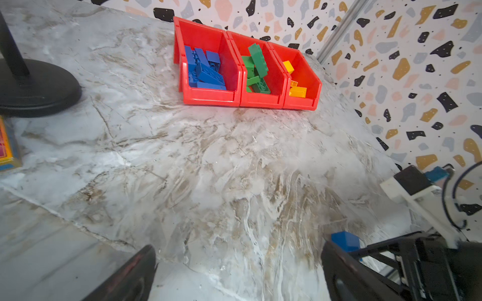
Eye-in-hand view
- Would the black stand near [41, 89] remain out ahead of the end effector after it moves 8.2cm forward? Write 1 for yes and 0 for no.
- 1
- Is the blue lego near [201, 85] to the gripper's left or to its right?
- Left
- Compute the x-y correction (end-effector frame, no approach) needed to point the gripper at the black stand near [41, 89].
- Left: 27.2cm, up: 6.5cm
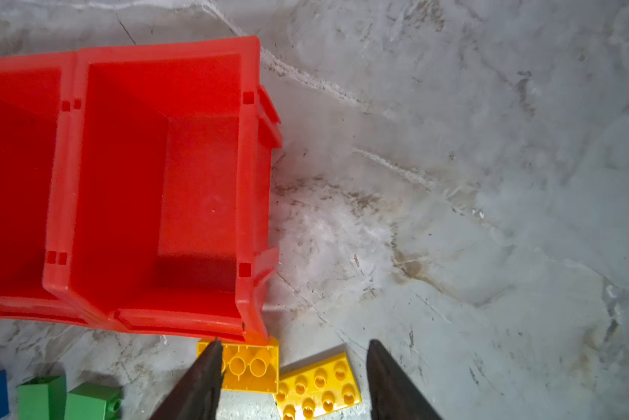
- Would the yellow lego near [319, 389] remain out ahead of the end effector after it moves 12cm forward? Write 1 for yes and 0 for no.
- 0
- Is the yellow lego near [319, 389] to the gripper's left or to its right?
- Right
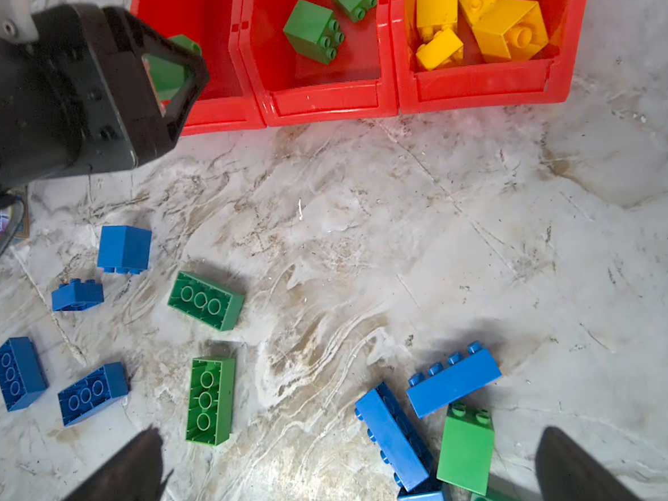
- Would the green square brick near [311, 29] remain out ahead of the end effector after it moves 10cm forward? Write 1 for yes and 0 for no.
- 1
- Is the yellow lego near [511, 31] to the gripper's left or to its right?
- Right
